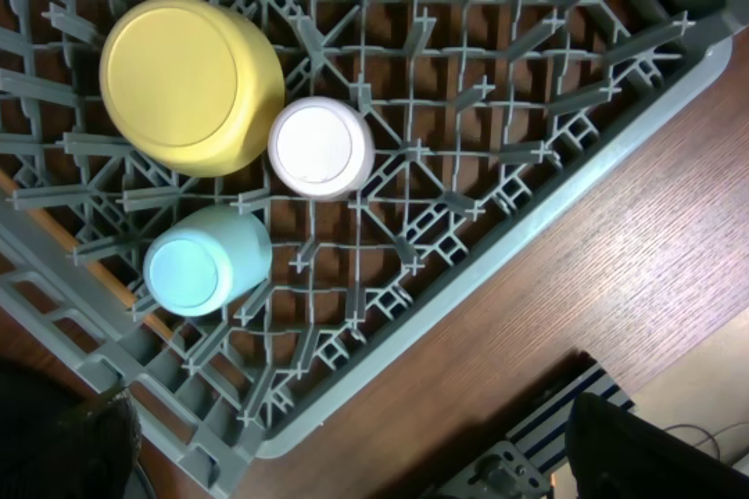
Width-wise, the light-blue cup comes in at 6 centimeters.
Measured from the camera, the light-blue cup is 28 centimeters away.
